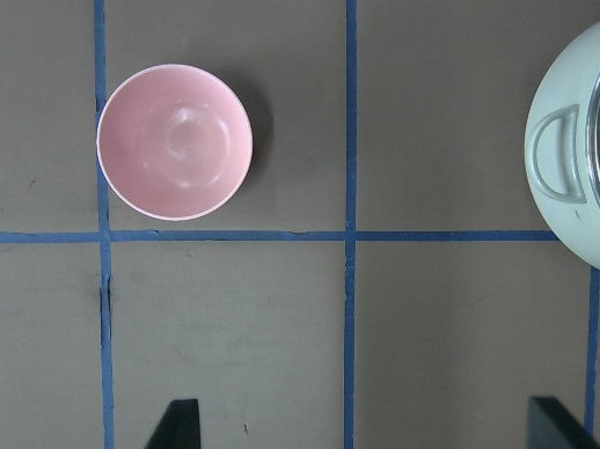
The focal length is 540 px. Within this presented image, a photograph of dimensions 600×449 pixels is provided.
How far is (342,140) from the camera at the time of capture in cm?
51.2

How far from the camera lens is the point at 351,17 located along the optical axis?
0.502 m

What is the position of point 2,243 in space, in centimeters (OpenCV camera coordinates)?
(-29.0, 1.9, 53.4)

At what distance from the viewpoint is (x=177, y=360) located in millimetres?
536

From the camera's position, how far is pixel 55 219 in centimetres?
53.0

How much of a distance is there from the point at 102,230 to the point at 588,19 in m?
0.508

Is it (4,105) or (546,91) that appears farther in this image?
(4,105)

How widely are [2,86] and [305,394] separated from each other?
0.418 m

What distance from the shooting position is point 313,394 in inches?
20.97

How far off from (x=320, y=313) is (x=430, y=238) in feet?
0.424

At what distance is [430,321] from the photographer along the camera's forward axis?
0.522 meters

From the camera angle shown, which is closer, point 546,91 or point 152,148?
point 546,91

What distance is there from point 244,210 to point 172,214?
7.6cm

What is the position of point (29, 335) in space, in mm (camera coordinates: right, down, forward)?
(-267, 109, 541)

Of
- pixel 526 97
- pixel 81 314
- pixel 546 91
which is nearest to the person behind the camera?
pixel 546 91

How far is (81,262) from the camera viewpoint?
53.2cm

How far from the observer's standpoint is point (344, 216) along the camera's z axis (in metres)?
0.517

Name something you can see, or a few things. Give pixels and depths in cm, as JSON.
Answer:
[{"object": "pot", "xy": [564, 157], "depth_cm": 40.0}]
